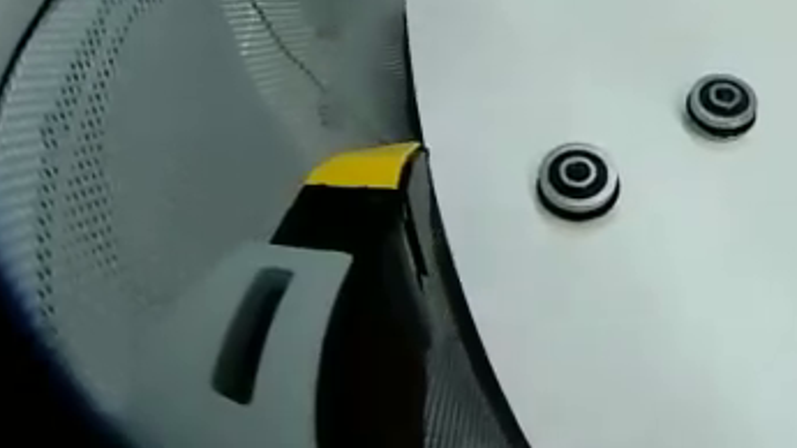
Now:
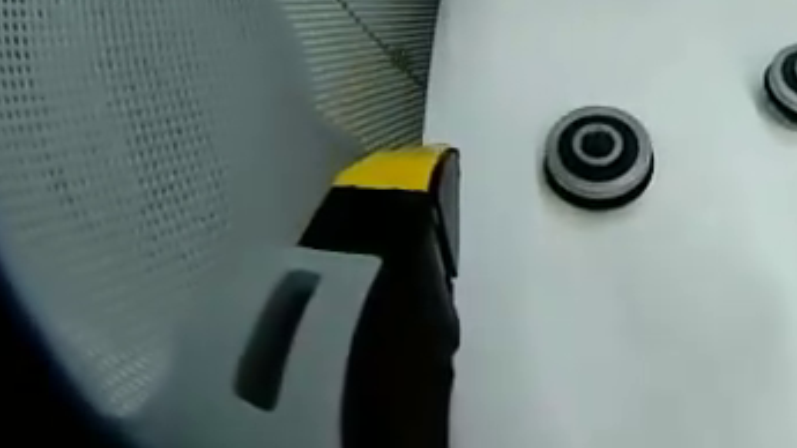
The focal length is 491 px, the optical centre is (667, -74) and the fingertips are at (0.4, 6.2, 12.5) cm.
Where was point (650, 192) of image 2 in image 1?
[620, 204]
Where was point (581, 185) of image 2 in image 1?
[568, 203]
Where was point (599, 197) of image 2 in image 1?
[583, 210]
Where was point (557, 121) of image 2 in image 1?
[544, 156]
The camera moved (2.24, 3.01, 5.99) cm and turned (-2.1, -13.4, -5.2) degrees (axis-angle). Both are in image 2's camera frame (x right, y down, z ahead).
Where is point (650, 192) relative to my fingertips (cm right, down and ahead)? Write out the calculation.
Same point in image 1: (620, 204)
Lens distortion: too large to triangulate
Depth by eye ≈ 17.4 cm
Right of the camera ≈ -0.7 cm
Down from the camera ≈ 10.5 cm
Offset = (right, down, depth) − fingertips = (-0.7, 10.5, 17.4) − (0.4, 6.2, 12.5) = (-1.1, 4.3, 4.9) cm
Is that point where the fingertips would close? no
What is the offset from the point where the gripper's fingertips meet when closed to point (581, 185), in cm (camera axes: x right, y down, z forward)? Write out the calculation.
Same point in image 1: (568, 203)
Lens distortion: too large to triangulate
Depth by eye ≈ 15.8 cm
Right of the camera ≈ -3.1 cm
Down from the camera ≈ 9.4 cm
Offset = (right, down, depth) − fingertips = (-3.1, 9.4, 15.8) − (0.4, 6.2, 12.5) = (-3.5, 3.2, 3.3) cm
Is that point where the fingertips would close? no
